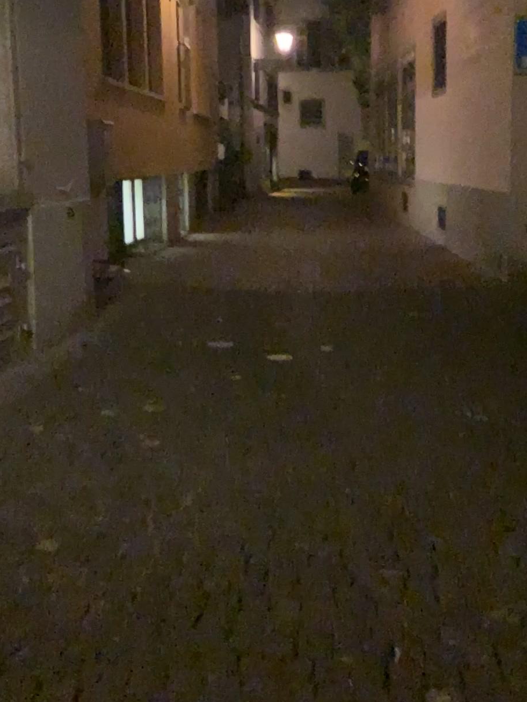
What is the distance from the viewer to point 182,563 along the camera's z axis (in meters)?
3.27

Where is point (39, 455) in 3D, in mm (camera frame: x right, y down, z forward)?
(-1002, 461, 4256)

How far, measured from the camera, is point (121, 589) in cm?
307

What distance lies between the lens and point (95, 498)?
12.4 ft

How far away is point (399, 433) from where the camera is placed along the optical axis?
468cm

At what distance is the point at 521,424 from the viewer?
4.84 meters

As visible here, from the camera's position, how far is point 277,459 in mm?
4287

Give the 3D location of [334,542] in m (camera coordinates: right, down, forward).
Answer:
(0.26, 0.69, 3.47)

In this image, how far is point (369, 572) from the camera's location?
10.6 feet

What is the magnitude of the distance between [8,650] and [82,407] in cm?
233

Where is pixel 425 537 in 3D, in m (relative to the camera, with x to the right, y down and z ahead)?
(0.60, 0.69, 3.52)

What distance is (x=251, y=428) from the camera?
4697mm

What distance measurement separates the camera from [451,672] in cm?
267
